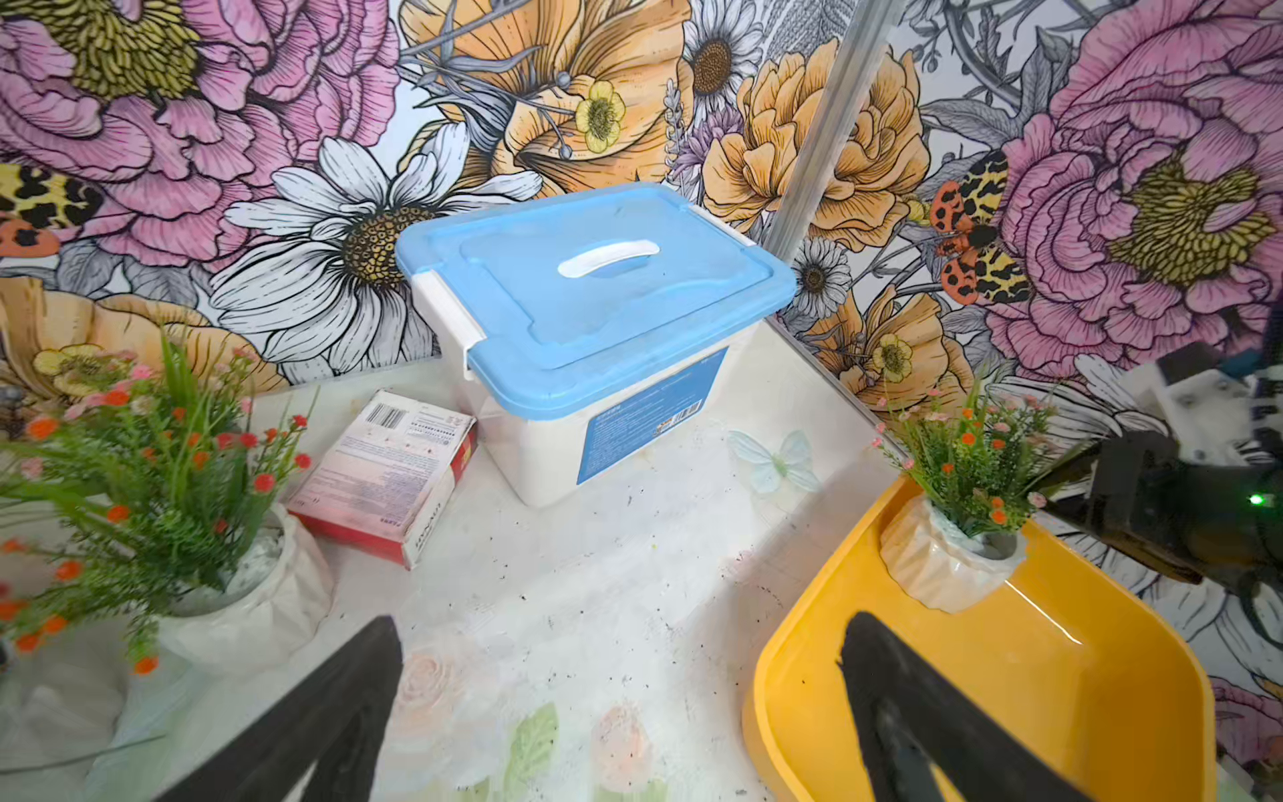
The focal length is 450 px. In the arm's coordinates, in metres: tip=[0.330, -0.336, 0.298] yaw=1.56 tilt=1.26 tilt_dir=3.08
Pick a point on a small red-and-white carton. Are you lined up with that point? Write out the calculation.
Small red-and-white carton: pixel (371, 499)
Going straight down, the gripper lands at: (560, 799)
Gap right in the picture ≈ -0.176 m
Gap up in the picture ≈ 0.171 m
Picture right, in the arm's axes = (cos(yaw), sin(yaw)) = (cos(1.56), sin(1.56)) = (0.011, 1.000)
Picture up, in the arm's axes = (-sin(yaw), cos(yaw)) = (-1.000, 0.011)
Move = gap right × picture right + gap up × picture up = -0.176 × (0.011, 1.000) + 0.171 × (-1.000, 0.011) = (-0.173, -0.174) m
New position = tip + move = (0.330, -0.336) + (-0.173, -0.174) = (0.157, -0.510) m
Distance to move = √((-0.173)² + (-0.174)²) = 0.245 m
Lined up (within 0.02 m)? 0.245 ≥ 0.02, so no
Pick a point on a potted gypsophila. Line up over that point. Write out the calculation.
Potted gypsophila: pixel (977, 463)
Going straight down, the gripper lands at: (560, 799)
Gap right in the picture ≈ 0.328 m
Gap up in the picture ≈ 0.199 m
Picture right, in the arm's axes = (cos(yaw), sin(yaw)) = (cos(1.56), sin(1.56)) = (0.011, 1.000)
Picture up, in the arm's axes = (-sin(yaw), cos(yaw)) = (-1.000, 0.011)
Move = gap right × picture right + gap up × picture up = 0.328 × (0.011, 1.000) + 0.199 × (-1.000, 0.011) = (-0.195, 0.330) m
New position = tip + move = (0.330, -0.336) + (-0.195, 0.330) = (0.135, -0.006) m
Distance to move = √((-0.195)² + 0.330²) = 0.383 m
Already lined up (within 0.02 m)? 0.383 ≥ 0.02, so no
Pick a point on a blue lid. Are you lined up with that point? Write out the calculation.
Blue lid: pixel (603, 282)
Going straight down, the gripper lands at: (560, 799)
Gap right in the picture ≈ -0.004 m
Gap up in the picture ≈ 0.310 m
Picture right, in the arm's axes = (cos(yaw), sin(yaw)) = (cos(1.56), sin(1.56)) = (0.011, 1.000)
Picture up, in the arm's axes = (-sin(yaw), cos(yaw)) = (-1.000, 0.011)
Move = gap right × picture right + gap up × picture up = -0.004 × (0.011, 1.000) + 0.310 × (-1.000, 0.011) = (-0.310, -0.001) m
New position = tip + move = (0.330, -0.336) + (-0.310, -0.001) = (0.020, -0.337) m
Distance to move = √((-0.310)² + (-0.001)²) = 0.310 m
Lined up (within 0.02 m)? 0.310 ≥ 0.02, so no
